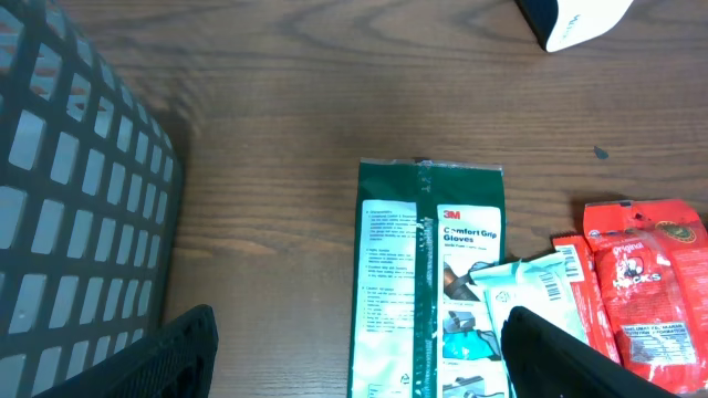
You're trying to reach the red packet near 647,238. Move left or right?
[1] right [2] left
[1] right
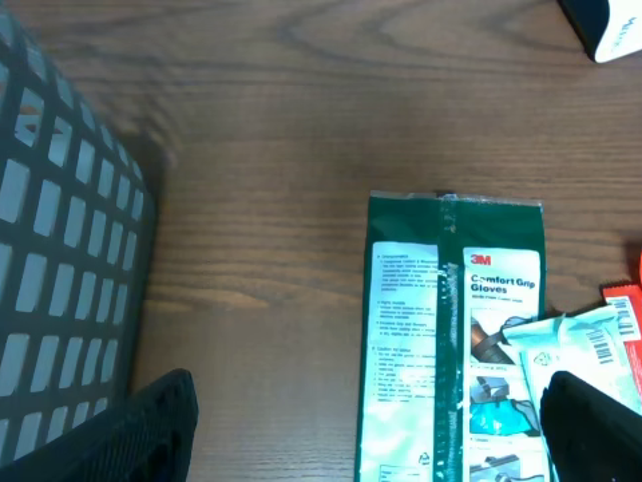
You're trying to reach the green packet near 456,265. Move left or right?
[1] right [2] left
[1] right
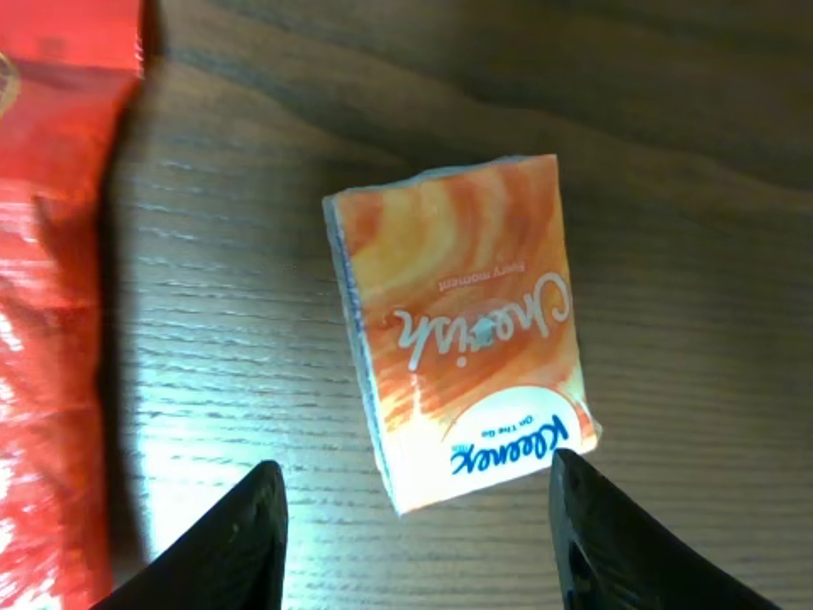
You're trying to reach the red snack pouch near 5,77. Move left or right?
[1] left [2] right
[1] left
